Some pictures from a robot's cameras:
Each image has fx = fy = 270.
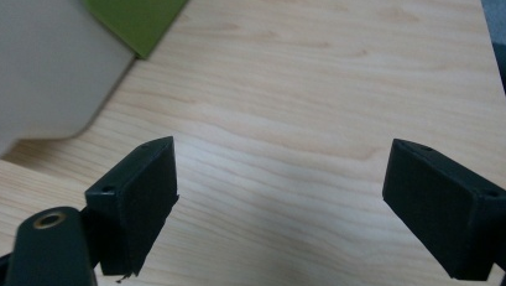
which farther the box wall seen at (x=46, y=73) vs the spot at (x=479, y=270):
The box wall seen at (x=46, y=73).
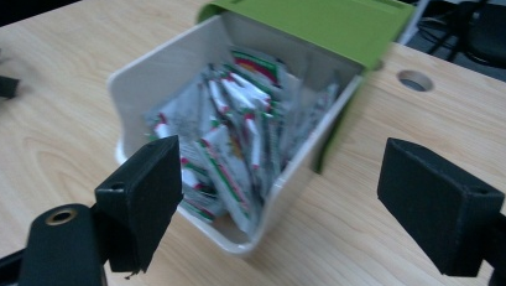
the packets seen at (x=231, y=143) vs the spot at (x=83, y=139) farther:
The spot at (x=83, y=139).
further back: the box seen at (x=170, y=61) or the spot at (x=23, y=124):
The spot at (x=23, y=124).
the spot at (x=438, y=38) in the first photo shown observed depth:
24.4cm.
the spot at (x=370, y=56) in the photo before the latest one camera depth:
23.0cm.
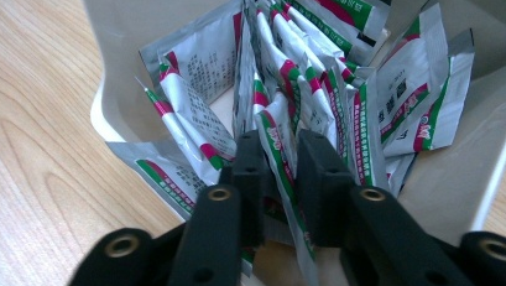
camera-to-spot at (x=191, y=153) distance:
11.2cm.
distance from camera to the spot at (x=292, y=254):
16.3cm.
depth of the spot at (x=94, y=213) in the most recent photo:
15.4cm.
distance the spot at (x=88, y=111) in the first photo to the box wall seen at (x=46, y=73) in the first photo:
4.1cm.
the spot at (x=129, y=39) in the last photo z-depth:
11.5cm.
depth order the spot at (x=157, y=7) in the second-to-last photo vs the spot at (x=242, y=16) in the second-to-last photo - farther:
The spot at (x=157, y=7) in the second-to-last photo.
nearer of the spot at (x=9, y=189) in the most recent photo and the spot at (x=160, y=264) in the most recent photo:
The spot at (x=160, y=264) in the most recent photo.
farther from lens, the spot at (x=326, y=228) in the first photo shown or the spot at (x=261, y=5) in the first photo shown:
The spot at (x=261, y=5) in the first photo shown.
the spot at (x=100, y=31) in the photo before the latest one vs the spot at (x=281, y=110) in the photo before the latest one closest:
The spot at (x=281, y=110) in the photo before the latest one.
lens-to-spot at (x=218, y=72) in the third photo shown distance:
17.2cm.
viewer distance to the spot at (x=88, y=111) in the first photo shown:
18.4cm.
